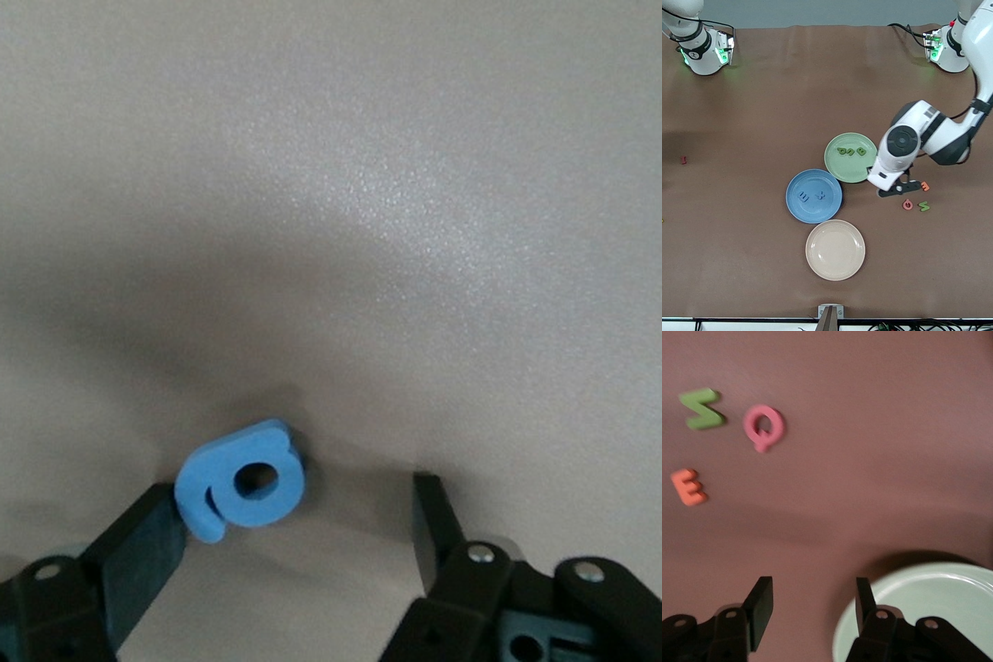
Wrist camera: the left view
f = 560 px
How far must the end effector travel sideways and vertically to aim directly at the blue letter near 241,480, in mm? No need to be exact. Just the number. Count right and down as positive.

(-12, -20)

